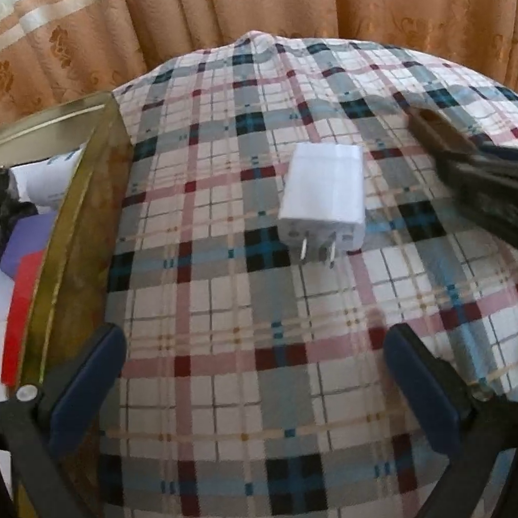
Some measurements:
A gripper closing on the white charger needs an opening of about 3.8 centimeters.
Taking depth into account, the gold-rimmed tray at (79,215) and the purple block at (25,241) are 5.0 centimeters apart.
